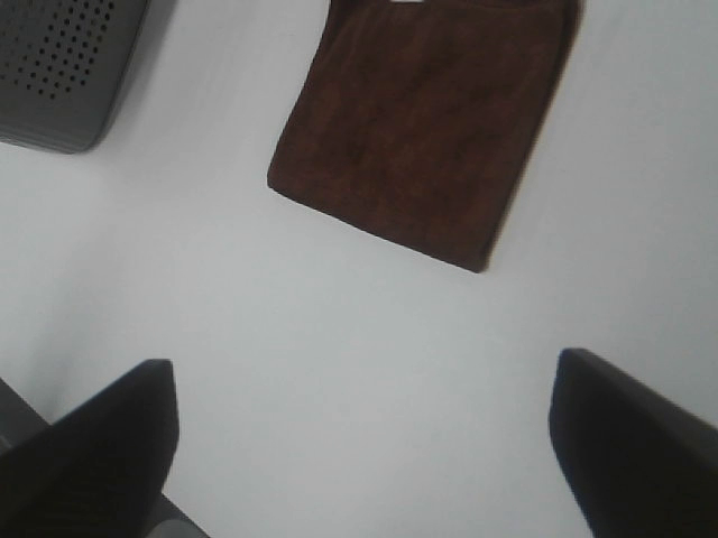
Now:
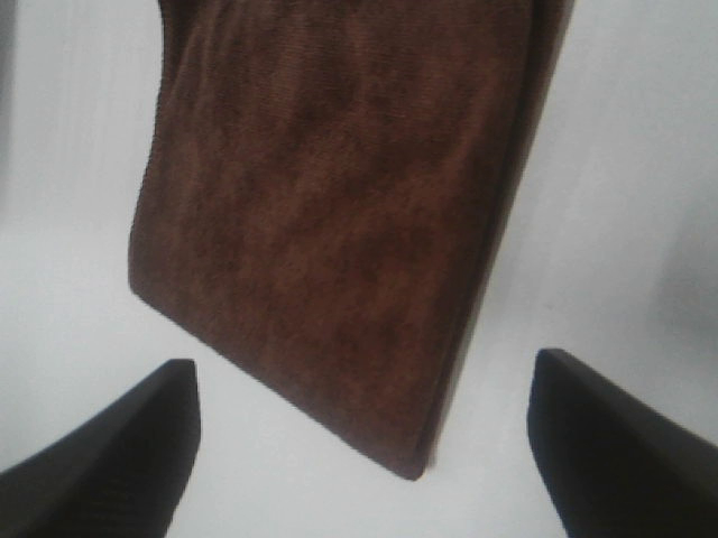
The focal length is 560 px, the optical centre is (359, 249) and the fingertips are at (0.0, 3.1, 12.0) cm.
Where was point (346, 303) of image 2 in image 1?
[441, 174]
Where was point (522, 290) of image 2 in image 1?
[549, 162]
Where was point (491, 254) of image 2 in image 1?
[534, 143]
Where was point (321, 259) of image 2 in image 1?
[426, 150]
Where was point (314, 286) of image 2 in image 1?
[419, 166]
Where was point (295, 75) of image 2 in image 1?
[421, 49]
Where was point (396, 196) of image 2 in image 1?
[481, 113]
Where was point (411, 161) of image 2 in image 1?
[491, 94]
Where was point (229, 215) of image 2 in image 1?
[359, 130]
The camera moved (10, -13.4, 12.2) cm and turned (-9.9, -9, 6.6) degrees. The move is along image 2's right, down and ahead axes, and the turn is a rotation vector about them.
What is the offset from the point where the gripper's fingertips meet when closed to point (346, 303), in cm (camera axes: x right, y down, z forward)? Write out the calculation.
Same point in image 1: (441, 174)
Lens distortion: small
With the camera's turn undone = (441, 174) rotated by (9.9, 9, -6.6) degrees = (523, 52)
Shift in y = 52 - 303 = -251 px
Pixels from centre = 52 - 249 = -197 px
Depth = (focal length * move down - pixels from centre * move ahead) / shift = (560 * (-13.4) - (-197) * 12.2) / (-251) = (-7504 - (-2403.4)) / (-251) = -5100.6 / (-251) = 20.3 cm
Right of the camera = (x - centre x) * depth / focal length = (346 - 359) * 20.3 / 560 = -0.5 cm
Down from the camera = (y - centre y) * depth / focal length = (303 - 249) * 20.3 / 560 = 2.0 cm
Offset = (right, down, depth) - fingertips = (-0.5, 2.0, 20.3) - (0.0, 3.1, 12.0) = (-0.5, -1.1, 8.3) cm
If I closed now, would that point be between the fingertips? no
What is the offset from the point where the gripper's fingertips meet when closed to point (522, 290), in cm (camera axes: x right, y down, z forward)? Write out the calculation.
Same point in image 1: (549, 162)
Lens distortion: small
With the camera's turn undone = (549, 162) rotated by (9.9, 9, -6.6) degrees = (647, 19)
Shift in y = 19 - 290 = -271 px
Pixels from centre = 19 - 249 = -230 px
Depth = (focal length * move down - pixels from centre * move ahead) / shift = (560 * (-13.4) - (-230) * 12.2) / (-271) = (-7504 - (-2806)) / (-271) = -4698 / (-271) = 17.3 cm
Right of the camera = (x - centre x) * depth / focal length = (522 - 359) * 17.3 / 560 = 5.0 cm
Down from the camera = (y - centre y) * depth / focal length = (290 - 249) * 17.3 / 560 = 1.3 cm
Offset = (right, down, depth) - fingertips = (5.0, 1.3, 17.3) - (0.0, 3.1, 12.0) = (5.0, -1.8, 5.3) cm
If I closed now, would that point be between the fingertips? no
